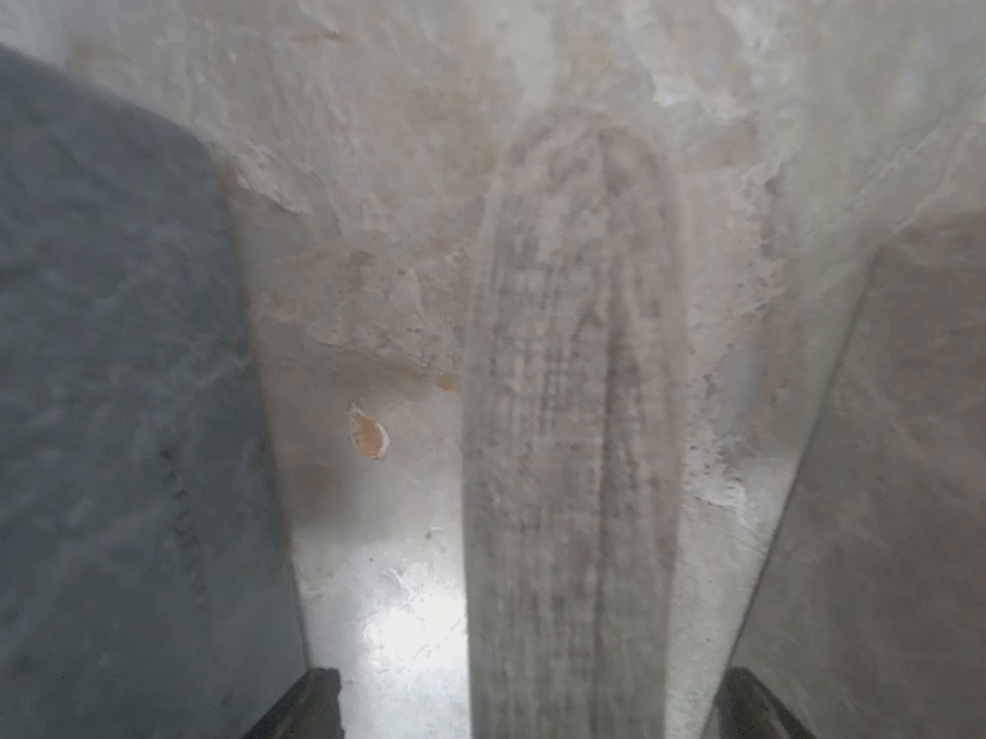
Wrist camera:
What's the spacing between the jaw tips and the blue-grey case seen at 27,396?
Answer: Estimated at 87 mm.
